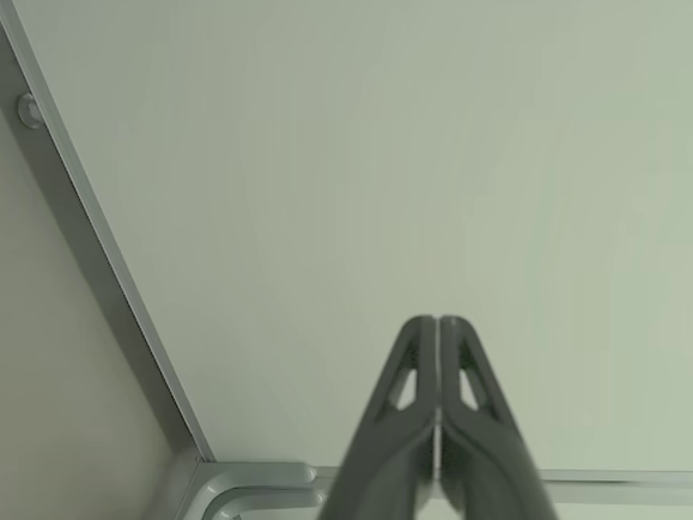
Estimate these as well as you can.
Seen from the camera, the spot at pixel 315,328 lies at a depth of 75.3 cm.
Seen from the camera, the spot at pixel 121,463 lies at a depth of 85.2 cm.
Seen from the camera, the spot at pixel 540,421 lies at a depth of 77.2 cm.
